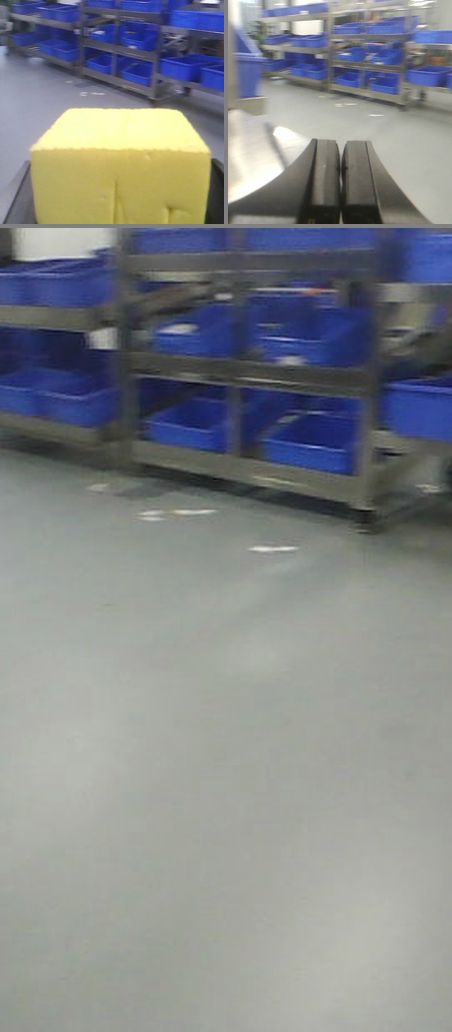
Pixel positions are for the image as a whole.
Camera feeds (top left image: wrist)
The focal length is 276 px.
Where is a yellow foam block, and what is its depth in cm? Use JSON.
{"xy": [121, 174], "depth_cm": 8.3}
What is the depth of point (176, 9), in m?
2.782
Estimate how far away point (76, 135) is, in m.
0.090
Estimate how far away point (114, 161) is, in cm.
8.2
